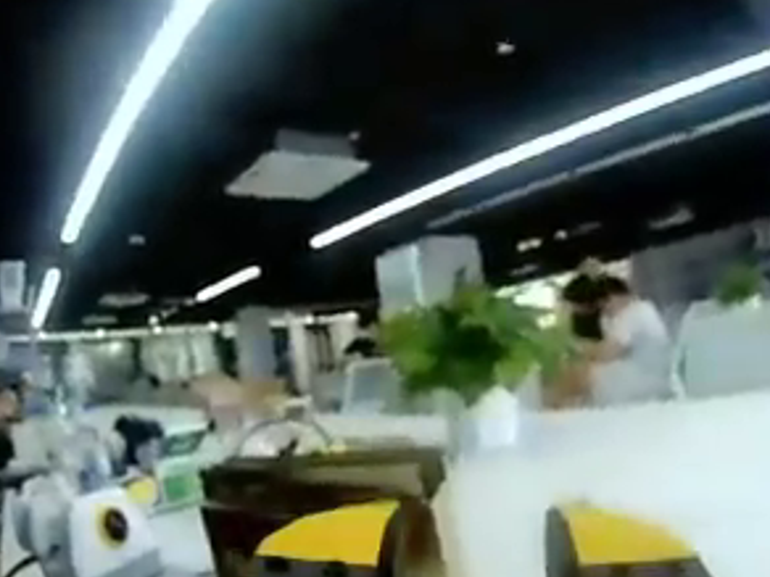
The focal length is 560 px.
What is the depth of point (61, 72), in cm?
258.6
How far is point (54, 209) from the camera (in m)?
4.02
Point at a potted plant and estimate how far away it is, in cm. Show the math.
Location: (470, 346)
Endpoints: (438, 391), (530, 312)
Apparent size = √((530 − 438)² + (391 − 312)²) = 121 px
Actual size ≈ 21.9 cm
Distance from the camera = focal length × actual size ÷ apparent size = 560 × 21.9 ÷ 121 = 101.4 cm
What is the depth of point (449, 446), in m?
1.07
